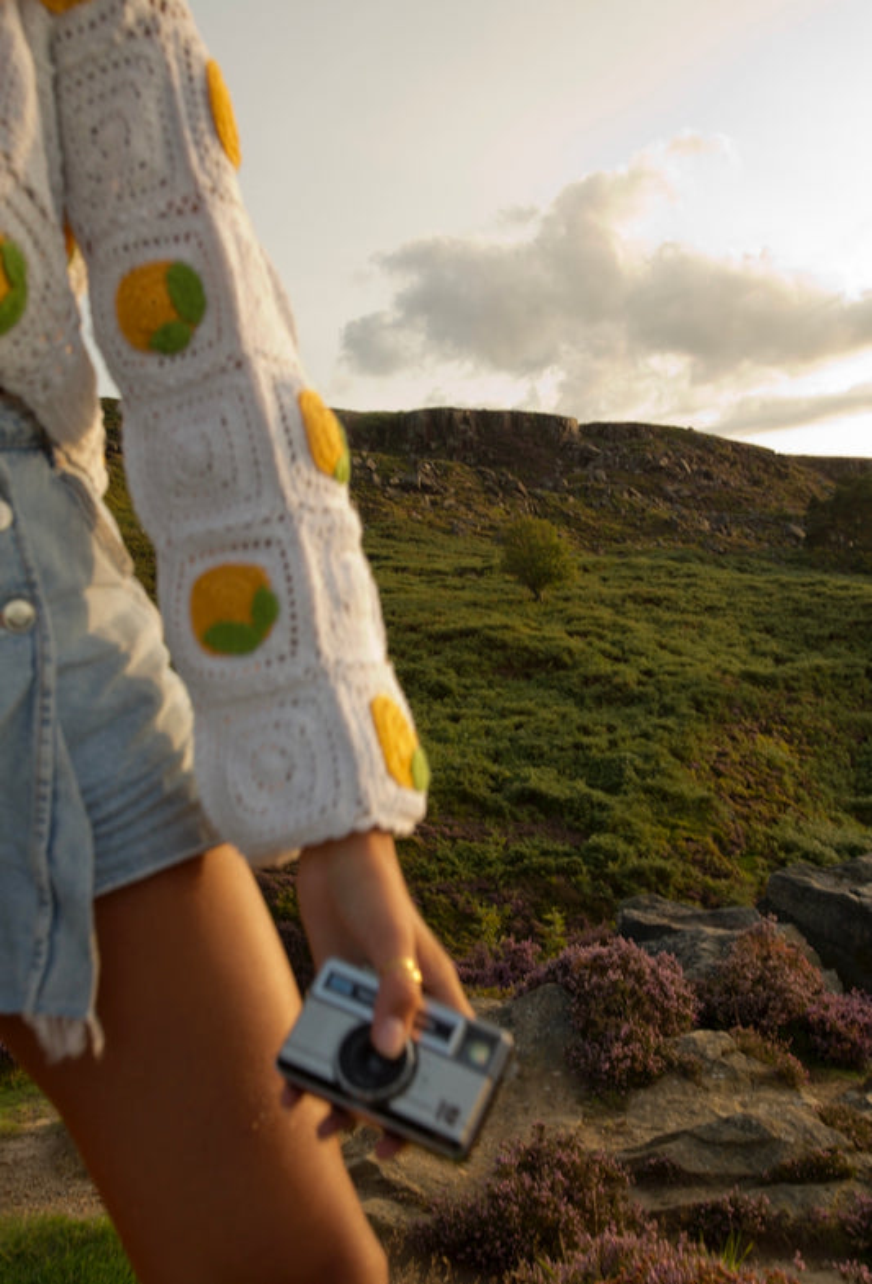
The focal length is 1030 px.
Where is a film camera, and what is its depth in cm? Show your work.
Pixel: (403, 1083)
Edge pixels: (296, 1021), (489, 1103)
Size in the image = √((489 − 296)² + (1103 − 1021)²) = 210 px
True size ≈ 12.1 cm
Distance = focal length × true size / size in the image = 1030 × 12.1 / 210 = 59.3 cm
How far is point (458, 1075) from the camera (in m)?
0.590
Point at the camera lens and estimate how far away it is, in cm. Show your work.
Pixel: (372, 1067)
Edge pixels: (337, 1054), (409, 1081)
Size in the image = √((409 − 337)² + (1081 − 1054)²) = 77 px
True size ≈ 4.5 cm
Distance = focal length × true size / size in the image = 1030 × 4.5 / 77 = 60.2 cm
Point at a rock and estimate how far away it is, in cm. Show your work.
Pixel: (699, 933)
Edge pixels: (617, 918), (836, 977)
Size in the image = √((836 − 617)² + (977 − 918)²) = 227 px
True size ≈ 74.0 cm
Distance = focal length × true size / size in the image = 1030 × 74.0 / 227 = 335.8 cm
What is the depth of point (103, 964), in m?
0.668
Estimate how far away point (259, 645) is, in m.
0.664
